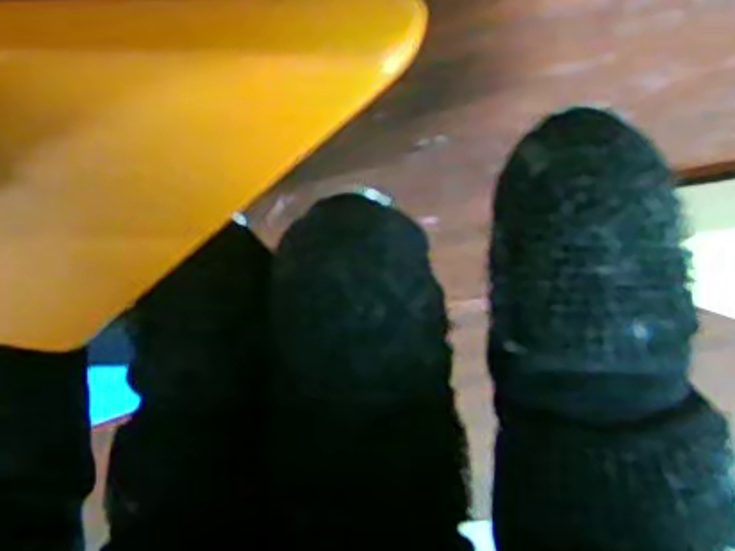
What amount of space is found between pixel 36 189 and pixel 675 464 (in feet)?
0.24

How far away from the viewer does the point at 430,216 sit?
15.6cm

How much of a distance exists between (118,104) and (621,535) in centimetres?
6.9

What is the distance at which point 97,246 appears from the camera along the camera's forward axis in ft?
0.37

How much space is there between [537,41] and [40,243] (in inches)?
2.41

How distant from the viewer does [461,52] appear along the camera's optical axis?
0.12 metres

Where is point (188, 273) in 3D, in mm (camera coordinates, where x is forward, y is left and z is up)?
(121, 23, 0)

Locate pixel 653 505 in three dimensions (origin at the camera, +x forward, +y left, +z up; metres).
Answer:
(0.111, -0.028, -0.024)

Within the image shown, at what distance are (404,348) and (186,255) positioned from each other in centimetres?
2.8

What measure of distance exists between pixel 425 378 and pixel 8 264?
0.05m

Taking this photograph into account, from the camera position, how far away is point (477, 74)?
0.12 metres

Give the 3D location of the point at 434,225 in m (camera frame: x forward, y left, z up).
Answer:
(0.159, -0.009, 0.008)

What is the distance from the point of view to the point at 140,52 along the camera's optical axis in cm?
8.6

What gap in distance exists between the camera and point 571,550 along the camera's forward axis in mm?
112

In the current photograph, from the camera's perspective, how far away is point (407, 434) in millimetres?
112

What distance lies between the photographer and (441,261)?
173mm

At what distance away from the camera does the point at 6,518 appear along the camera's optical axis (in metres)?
0.13
